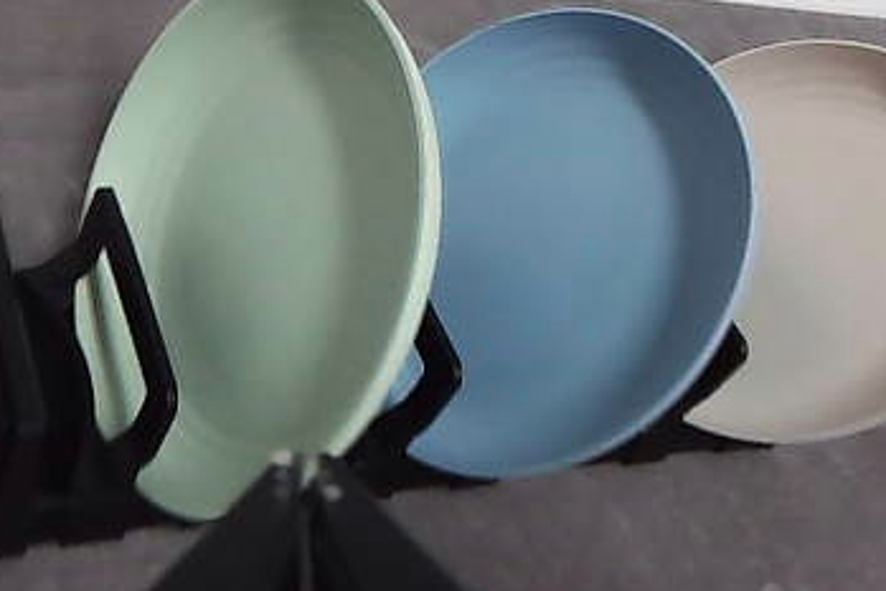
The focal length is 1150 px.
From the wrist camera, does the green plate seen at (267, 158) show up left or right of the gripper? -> Left.
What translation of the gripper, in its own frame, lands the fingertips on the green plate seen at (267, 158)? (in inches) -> Left: 0.6 in, down: 1.7 in and forward: 12.0 in.
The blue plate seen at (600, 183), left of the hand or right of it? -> Right.
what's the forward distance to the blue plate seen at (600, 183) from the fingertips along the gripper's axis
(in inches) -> ~13.4 in.
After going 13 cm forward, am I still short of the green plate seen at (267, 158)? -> Yes.
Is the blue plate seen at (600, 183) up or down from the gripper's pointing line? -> Down.
